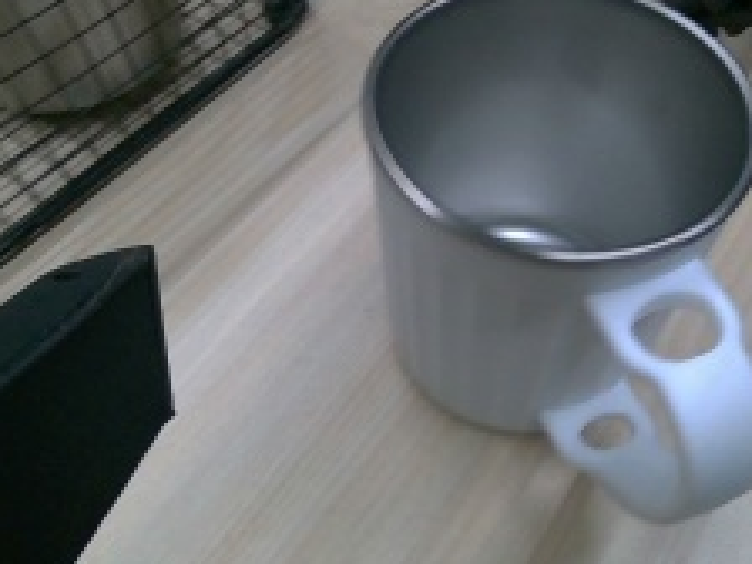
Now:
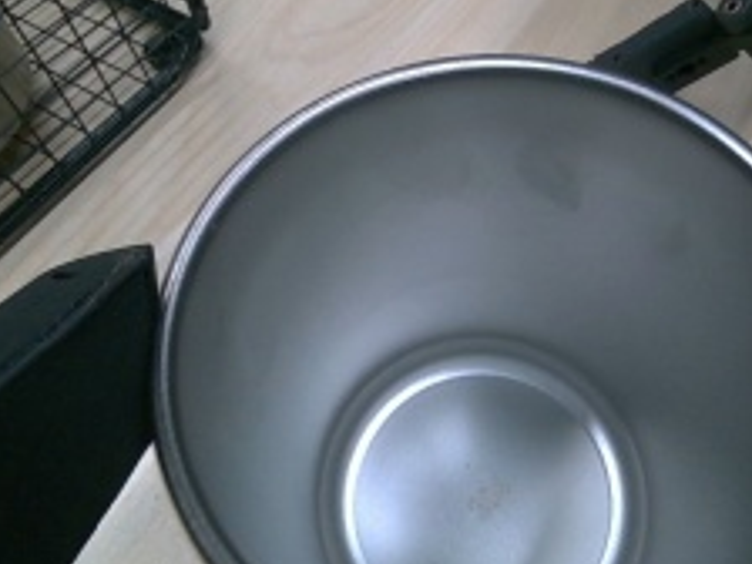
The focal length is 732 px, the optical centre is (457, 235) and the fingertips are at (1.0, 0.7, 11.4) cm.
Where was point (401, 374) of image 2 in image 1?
[470, 226]
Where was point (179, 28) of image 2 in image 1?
out of view
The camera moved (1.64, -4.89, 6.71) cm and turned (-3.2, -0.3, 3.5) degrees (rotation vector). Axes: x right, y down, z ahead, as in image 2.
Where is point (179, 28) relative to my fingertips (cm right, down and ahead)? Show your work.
Same point in image 1: out of view, so can't triangulate
Depth ≈ 25.1 cm
Right of the camera = (x - centre x) * depth / focal length = (179 - 457) * 25.1 / 732 = -9.5 cm
Down from the camera = (y - centre y) * depth / focal length = (28 - 235) * 25.1 / 732 = -7.1 cm
From the fingertips = (right, down, depth) - fingertips = (-9.5, -7.1, 25.1) - (1.0, 0.7, 11.4) = (-10.5, -7.8, 13.7) cm
Between the fingers? no
